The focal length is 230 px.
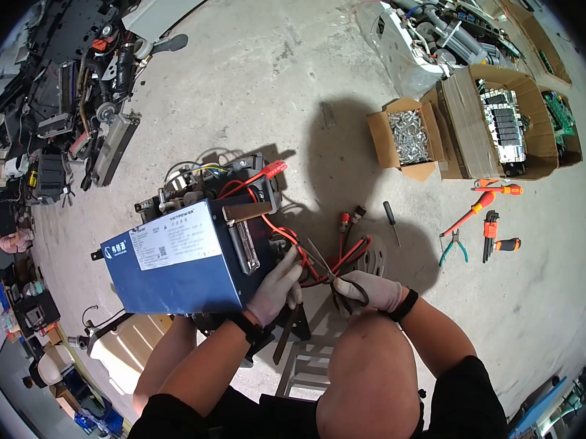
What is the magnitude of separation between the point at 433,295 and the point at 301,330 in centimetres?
45.2

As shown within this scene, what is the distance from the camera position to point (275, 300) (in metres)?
0.37

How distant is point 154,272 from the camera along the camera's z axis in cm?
34.6

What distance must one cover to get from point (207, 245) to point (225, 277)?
0.05 m

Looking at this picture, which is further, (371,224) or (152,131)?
(152,131)

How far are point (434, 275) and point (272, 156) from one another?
0.63 metres

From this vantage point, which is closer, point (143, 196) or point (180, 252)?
point (180, 252)

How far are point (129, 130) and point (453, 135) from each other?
3.541ft

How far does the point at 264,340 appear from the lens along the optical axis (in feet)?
1.28

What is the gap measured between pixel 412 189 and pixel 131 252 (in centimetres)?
71.4

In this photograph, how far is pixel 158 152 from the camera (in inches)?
28.14

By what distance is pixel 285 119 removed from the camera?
2.013 feet

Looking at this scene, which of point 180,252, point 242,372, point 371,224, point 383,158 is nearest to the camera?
point 180,252

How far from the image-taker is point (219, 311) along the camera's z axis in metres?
0.33

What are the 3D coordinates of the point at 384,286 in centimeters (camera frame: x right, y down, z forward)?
(16.4, 11.8, 36.7)

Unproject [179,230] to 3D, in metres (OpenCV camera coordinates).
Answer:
(-0.174, 0.015, 0.315)

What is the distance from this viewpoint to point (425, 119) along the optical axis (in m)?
0.49

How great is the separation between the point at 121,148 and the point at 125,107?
21.6cm

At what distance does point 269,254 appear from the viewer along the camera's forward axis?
1.666 feet

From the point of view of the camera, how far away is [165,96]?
0.67 m

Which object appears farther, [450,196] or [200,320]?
[450,196]

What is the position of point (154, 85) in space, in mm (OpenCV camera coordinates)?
(-562, -567, 674)

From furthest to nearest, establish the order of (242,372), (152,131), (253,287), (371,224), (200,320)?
(242,372)
(152,131)
(371,224)
(200,320)
(253,287)
